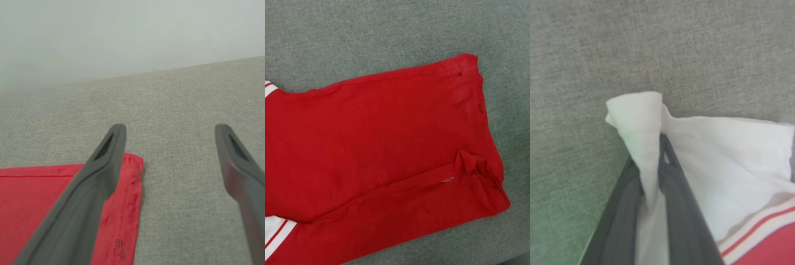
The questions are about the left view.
What's the depth of the white wall seen at (104, 10) in this frame? Report lengths in centimetres.
47.6 cm.
How far off is point (99, 4) from whoever took this picture? Report lengths in centimetres.
46.8 cm.
what depth is point (78, 114) at
Report lengths in centimetres.
31.3 cm.
Between the white wall seen at (104, 10) and point (183, 95), what's the distance? Report lengths in centimetres.
30.6 cm.
How far apart, point to point, are point (218, 88) and point (164, 6)? Report lengths in centimetres.
27.0 cm.
Estimate how far from the lens point (162, 17) is. Report lengths in centimetres.
47.1 cm.
Between point (78, 114) and point (99, 4), how far is it? Report lengths in centimetres.
29.0 cm.
